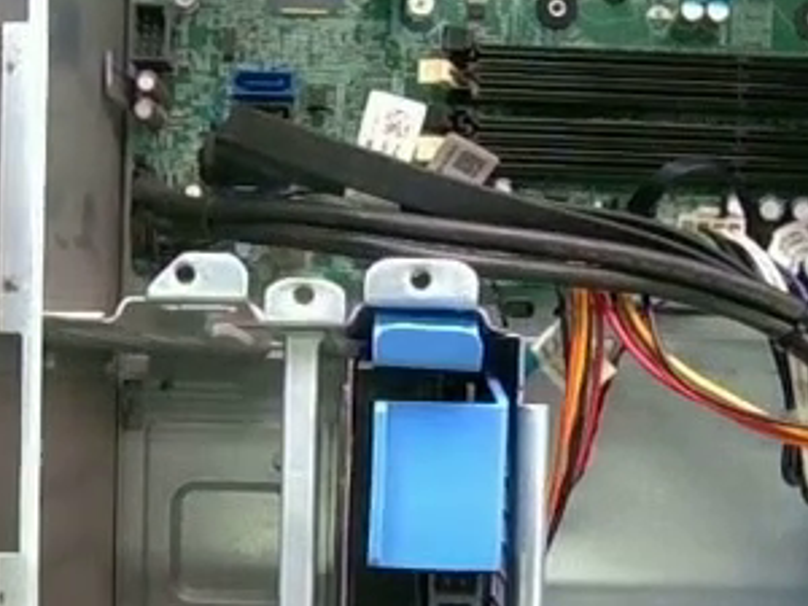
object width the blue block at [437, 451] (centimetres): 2.1
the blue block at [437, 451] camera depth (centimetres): 16.5
